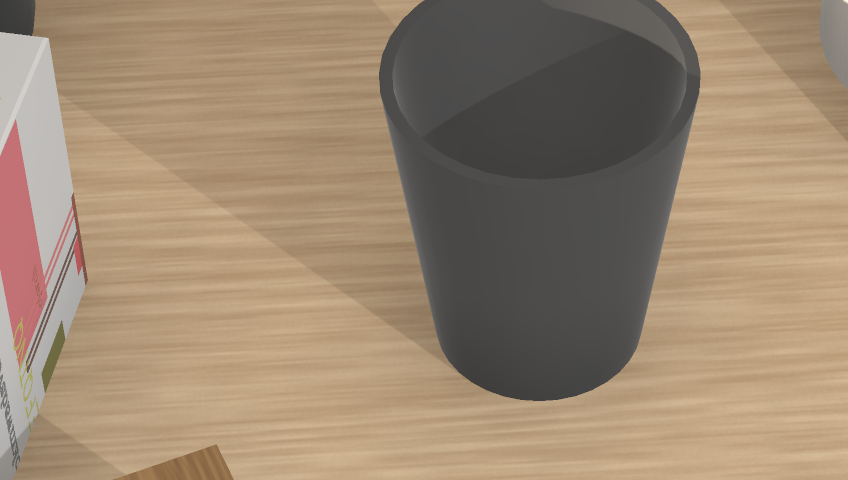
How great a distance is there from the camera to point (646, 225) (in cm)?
65.8

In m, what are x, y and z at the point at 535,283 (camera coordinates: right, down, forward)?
(0.025, 0.010, 0.659)

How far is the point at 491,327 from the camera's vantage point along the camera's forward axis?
2.223 feet

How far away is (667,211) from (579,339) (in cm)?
3.7

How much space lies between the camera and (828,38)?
770 millimetres

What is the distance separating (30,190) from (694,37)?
20.0 centimetres

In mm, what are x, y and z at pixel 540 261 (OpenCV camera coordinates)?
(26, 5, 652)

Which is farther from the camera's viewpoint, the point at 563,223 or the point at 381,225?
the point at 381,225

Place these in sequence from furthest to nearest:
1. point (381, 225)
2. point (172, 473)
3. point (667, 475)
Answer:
point (381, 225) → point (667, 475) → point (172, 473)

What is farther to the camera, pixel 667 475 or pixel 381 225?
pixel 381 225

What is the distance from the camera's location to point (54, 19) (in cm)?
79.3

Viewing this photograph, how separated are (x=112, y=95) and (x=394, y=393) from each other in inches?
4.98

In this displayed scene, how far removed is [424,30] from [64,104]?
0.450ft

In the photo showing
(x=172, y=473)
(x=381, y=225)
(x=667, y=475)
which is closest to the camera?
(x=172, y=473)

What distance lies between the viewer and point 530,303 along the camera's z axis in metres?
0.666

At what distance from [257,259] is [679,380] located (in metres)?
0.109

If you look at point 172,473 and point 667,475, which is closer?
point 172,473

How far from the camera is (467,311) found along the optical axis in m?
0.678

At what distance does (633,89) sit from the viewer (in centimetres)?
68.5

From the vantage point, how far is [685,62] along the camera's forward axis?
2.152ft

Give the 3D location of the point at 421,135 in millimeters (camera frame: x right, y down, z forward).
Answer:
(-1, -24, 683)

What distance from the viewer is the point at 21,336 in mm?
677
